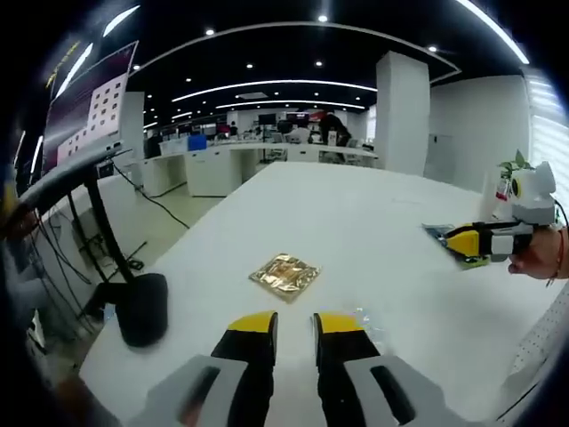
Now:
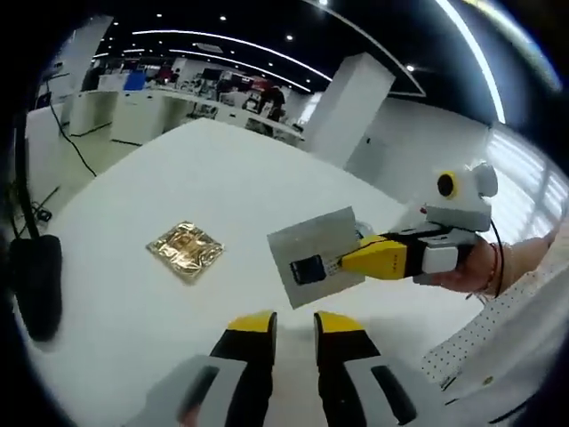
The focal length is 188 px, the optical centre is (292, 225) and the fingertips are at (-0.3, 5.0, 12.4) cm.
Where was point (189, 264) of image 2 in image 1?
[288, 287]
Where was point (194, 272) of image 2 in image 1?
[293, 293]
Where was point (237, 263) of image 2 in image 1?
[333, 282]
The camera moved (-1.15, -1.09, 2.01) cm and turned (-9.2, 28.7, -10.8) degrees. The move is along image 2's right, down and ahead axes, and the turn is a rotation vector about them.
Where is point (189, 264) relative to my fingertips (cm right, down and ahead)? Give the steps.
Same point in image 1: (288, 287)
Lens distortion: too large to triangulate
Estimated depth ≈ 15.3 cm
Right of the camera ≈ -9.5 cm
Down from the camera ≈ 3.6 cm
Offset = (right, down, depth) - fingertips = (-9.5, 3.6, 15.3) - (-0.3, 5.0, 12.4) = (-9.2, -1.4, 2.9) cm
If I closed now, would that point be between the fingertips? no
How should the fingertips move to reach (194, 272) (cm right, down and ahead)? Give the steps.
Same point in image 1: (293, 293)
Lens distortion: too large to triangulate
Estimated depth ≈ 15.0 cm
Right of the camera ≈ -8.9 cm
Down from the camera ≈ 4.3 cm
Offset = (right, down, depth) - fingertips = (-8.9, 4.3, 15.0) - (-0.3, 5.0, 12.4) = (-8.6, -0.7, 2.6) cm
If I closed now, would that point be between the fingertips? no
